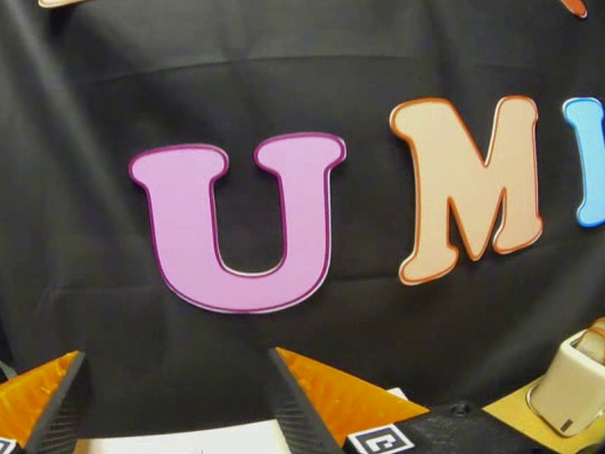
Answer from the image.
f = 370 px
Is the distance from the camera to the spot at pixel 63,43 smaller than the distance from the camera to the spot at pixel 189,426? Yep
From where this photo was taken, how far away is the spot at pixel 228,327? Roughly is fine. Around 504 millimeters
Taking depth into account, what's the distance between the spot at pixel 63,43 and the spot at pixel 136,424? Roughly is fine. Around 735 millimeters
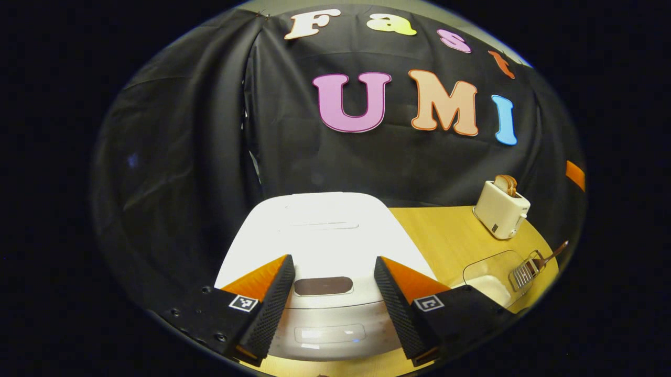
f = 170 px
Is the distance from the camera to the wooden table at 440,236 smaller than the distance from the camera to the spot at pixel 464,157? Yep
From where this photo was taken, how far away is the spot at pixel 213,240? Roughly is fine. Around 492 millimeters
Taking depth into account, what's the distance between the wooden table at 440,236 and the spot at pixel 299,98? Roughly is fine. Around 749 millimeters
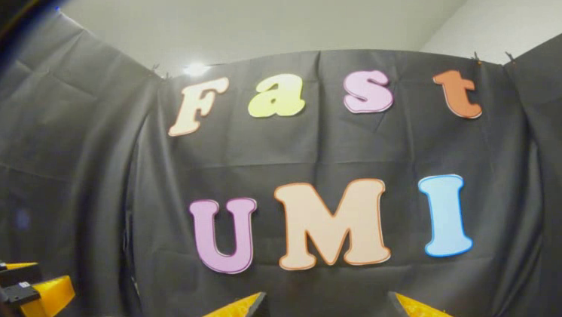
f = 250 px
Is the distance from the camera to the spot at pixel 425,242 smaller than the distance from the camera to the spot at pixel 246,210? Yep
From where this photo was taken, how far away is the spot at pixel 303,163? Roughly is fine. Around 855 millimeters
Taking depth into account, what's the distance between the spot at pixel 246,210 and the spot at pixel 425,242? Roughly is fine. Around 621 millimeters
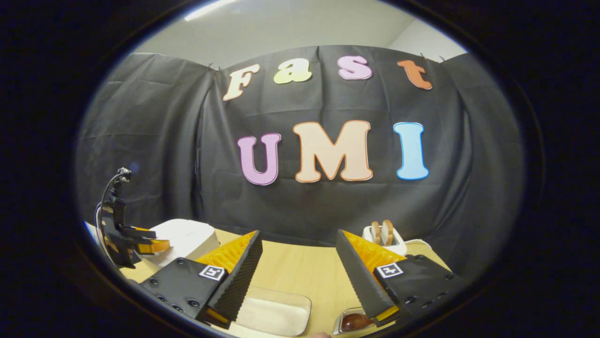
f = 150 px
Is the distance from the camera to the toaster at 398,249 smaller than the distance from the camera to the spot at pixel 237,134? Yep
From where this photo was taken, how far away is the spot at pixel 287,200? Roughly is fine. Around 756 millimeters
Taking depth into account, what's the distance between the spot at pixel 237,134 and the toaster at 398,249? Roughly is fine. Around 970 millimeters
